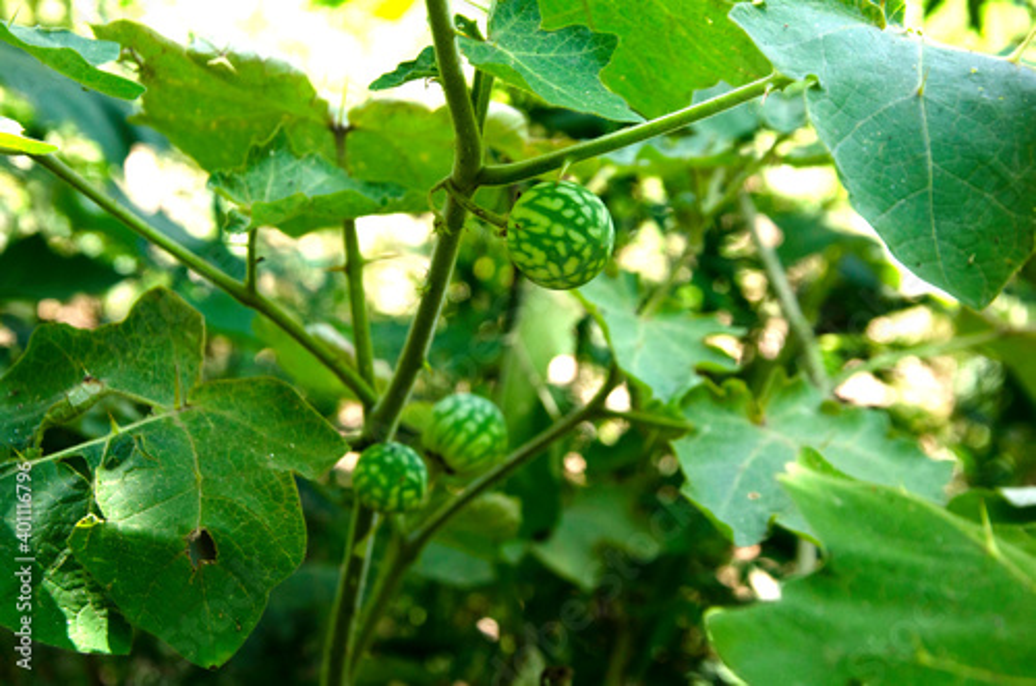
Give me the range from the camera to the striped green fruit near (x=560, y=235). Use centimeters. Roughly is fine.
33cm

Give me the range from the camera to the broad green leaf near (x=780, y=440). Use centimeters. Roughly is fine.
42cm

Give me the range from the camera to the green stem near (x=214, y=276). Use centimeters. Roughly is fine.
36cm

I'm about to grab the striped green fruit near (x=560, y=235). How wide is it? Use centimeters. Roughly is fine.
3cm

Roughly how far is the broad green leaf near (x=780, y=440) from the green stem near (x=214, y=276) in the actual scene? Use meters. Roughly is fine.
0.18m

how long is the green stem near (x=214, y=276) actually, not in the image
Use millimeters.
113mm

